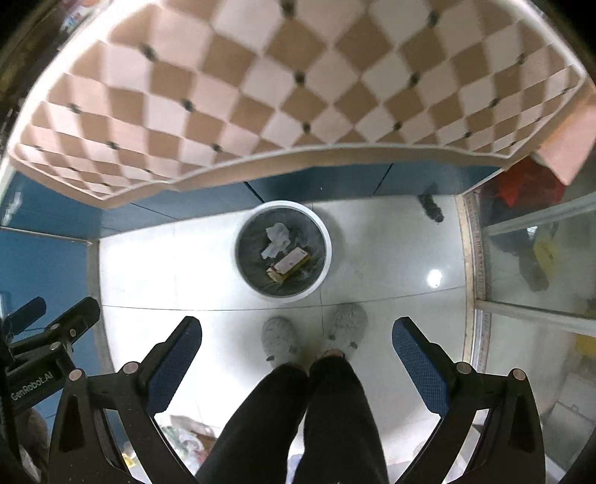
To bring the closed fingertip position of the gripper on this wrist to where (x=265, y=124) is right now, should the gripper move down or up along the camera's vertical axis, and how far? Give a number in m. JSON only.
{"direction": "up", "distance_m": 0.192}

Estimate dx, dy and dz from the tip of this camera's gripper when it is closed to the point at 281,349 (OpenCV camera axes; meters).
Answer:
(-0.048, 0.292, 0.616)

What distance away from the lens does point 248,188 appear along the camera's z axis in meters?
0.58

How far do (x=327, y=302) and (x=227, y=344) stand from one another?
0.43 m

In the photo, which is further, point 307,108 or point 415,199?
point 415,199

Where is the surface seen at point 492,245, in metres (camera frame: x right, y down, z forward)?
(0.762, -0.032, 0.650)

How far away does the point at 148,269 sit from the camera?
91.4 cm

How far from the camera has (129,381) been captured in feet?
0.19

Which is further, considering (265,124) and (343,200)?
(343,200)

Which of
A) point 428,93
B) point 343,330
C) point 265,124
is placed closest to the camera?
point 428,93

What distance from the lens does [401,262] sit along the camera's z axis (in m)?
0.79

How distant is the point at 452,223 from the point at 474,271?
0.727ft

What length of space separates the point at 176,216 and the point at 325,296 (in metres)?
0.63

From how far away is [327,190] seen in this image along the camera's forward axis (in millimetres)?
657

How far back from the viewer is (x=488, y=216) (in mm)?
665

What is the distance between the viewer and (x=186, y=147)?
26.4 centimetres

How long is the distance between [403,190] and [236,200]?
1.759 feet

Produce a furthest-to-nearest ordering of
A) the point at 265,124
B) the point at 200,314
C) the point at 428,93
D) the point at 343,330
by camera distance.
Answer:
the point at 200,314
the point at 343,330
the point at 265,124
the point at 428,93

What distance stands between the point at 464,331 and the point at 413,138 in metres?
0.86

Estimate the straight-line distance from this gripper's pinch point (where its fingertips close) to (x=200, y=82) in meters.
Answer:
0.23

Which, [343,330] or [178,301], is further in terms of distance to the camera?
[178,301]

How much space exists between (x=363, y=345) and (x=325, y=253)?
0.44m

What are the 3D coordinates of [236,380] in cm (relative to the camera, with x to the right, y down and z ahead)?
(-24.0, 52.4, 82.8)

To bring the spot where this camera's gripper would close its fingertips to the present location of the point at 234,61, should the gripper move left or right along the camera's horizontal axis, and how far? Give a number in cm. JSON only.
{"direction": "left", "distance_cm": 5.5}

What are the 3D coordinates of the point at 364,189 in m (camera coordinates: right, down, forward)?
(0.211, -0.195, 0.667)

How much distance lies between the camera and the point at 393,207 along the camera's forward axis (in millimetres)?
797

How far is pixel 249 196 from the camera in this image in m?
0.65
